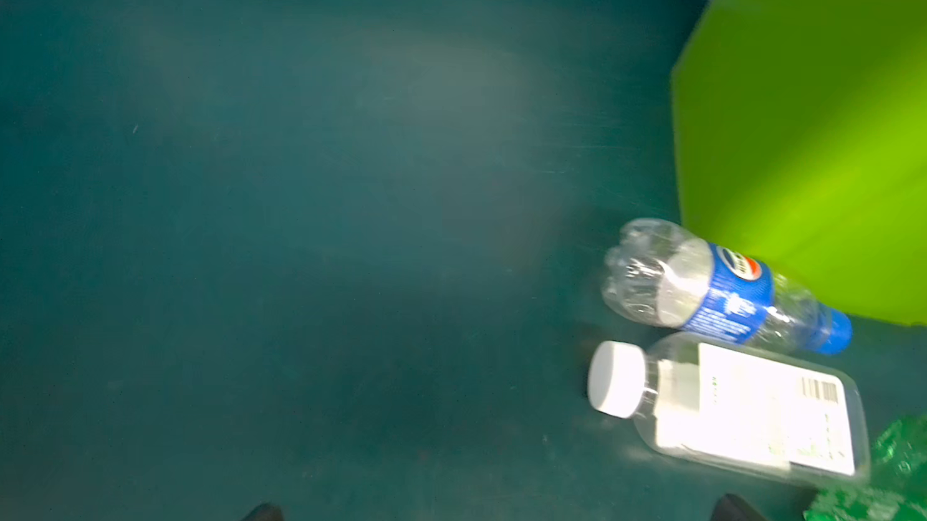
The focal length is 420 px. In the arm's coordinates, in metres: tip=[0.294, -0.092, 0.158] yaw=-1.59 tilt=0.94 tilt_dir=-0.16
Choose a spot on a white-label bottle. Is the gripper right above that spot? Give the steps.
White-label bottle: pixel (739, 411)
Spot straight below the gripper: (438, 504)
Error right in the picture ≈ 0.161 m
Error up in the picture ≈ 0.041 m
Picture right, in the arm's axes = (cos(yaw), sin(yaw)) = (cos(-1.59), sin(-1.59)) = (-0.019, -1.000)
Picture up, in the arm's axes = (-sin(yaw), cos(yaw)) = (1.000, -0.019)
Move = error right × picture right + error up × picture up = 0.161 × (-0.019, -1.000) + 0.041 × (1.000, -0.019) = (0.038, -0.162) m
Target = tip + move = (0.294, -0.092) + (0.038, -0.162) = (0.332, -0.254) m
Distance to move = √(0.038² + (-0.162)²) = 0.166 m
Lined up (within 0.02 m)? 0.166 ≥ 0.02, so no
